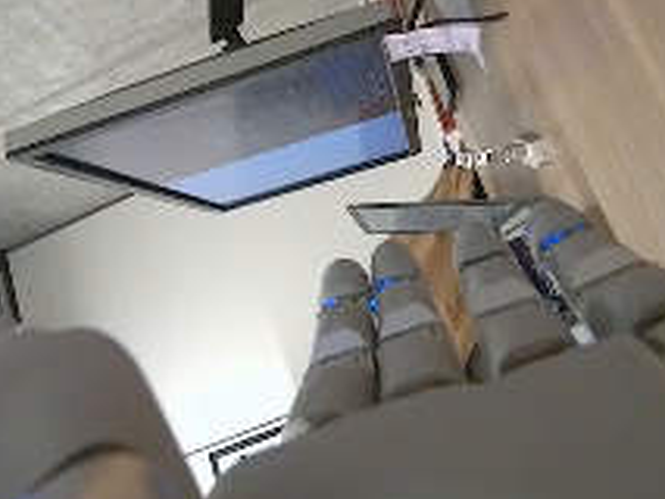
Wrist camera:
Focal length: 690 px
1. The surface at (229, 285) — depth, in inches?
About 90.3 in.
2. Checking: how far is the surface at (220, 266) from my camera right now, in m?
About 2.310 m.
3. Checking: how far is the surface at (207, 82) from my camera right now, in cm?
About 58.2 cm.
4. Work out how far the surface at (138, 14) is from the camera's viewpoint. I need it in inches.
About 59.8 in.
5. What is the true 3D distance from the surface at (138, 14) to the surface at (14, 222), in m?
About 1.066 m.
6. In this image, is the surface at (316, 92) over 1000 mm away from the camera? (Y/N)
N.
